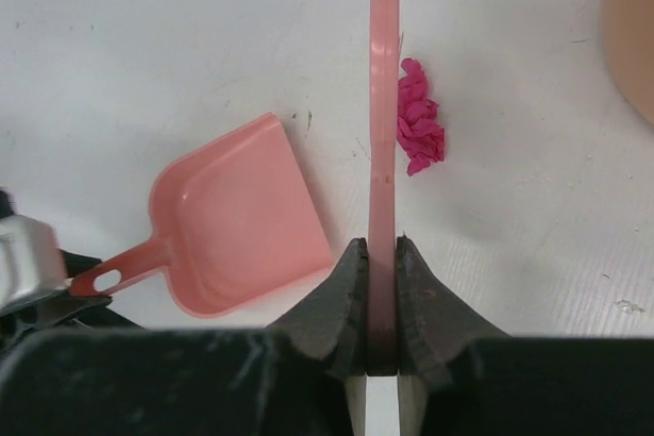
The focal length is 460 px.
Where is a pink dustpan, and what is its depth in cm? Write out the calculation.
Pixel: (238, 241)
Endpoints: (161, 174), (223, 313)
Size in the image = √((223 - 161)² + (313 - 174)²) = 152 px
Real size ≈ 13.9 cm
Distance = focal length × real size / size in the image = 460 × 13.9 / 152 = 42.1 cm
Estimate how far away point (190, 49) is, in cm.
47.4
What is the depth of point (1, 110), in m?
0.556
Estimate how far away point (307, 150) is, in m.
0.407
